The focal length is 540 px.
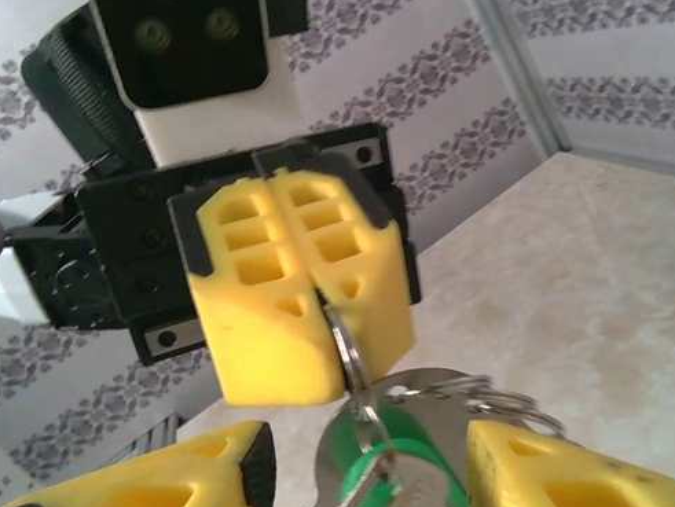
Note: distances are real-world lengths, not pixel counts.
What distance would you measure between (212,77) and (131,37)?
23mm

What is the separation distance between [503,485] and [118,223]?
130mm

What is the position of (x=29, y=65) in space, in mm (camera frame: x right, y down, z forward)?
(-127, -78, 226)

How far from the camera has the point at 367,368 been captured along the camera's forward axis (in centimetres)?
11.2

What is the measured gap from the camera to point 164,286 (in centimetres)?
17.3

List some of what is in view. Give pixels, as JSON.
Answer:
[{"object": "keyring", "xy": [341, 351]}, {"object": "green-headed key", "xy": [386, 465]}]

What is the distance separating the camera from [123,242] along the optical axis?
0.162m

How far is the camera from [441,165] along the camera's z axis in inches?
32.54

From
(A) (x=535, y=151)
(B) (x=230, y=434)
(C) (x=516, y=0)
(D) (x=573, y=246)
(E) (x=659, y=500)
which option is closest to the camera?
(E) (x=659, y=500)

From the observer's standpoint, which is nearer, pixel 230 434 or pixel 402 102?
pixel 230 434

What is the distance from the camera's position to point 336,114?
0.766 m

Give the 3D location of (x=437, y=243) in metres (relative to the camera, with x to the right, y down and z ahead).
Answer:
(0.148, -0.014, 0.792)

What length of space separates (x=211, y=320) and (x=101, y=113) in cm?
14.2

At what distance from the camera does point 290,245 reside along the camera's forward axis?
12.7 centimetres

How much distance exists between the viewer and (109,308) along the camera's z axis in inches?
10.65

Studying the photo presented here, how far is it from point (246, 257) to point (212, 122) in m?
0.060

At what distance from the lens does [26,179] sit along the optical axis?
699 mm

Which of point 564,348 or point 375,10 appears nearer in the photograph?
point 564,348
